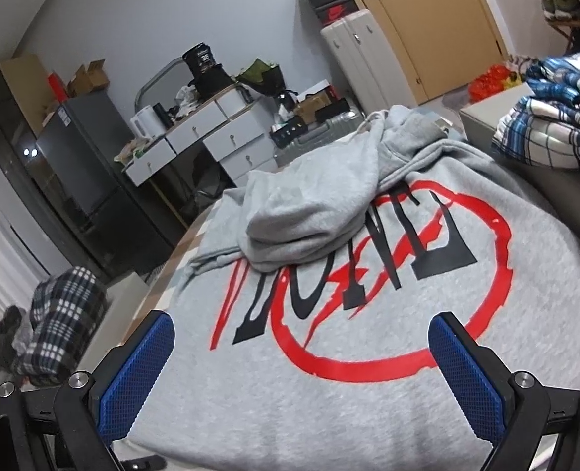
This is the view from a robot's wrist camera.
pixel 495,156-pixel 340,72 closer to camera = pixel 495,156
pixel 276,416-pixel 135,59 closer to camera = pixel 276,416
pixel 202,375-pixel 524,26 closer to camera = pixel 202,375
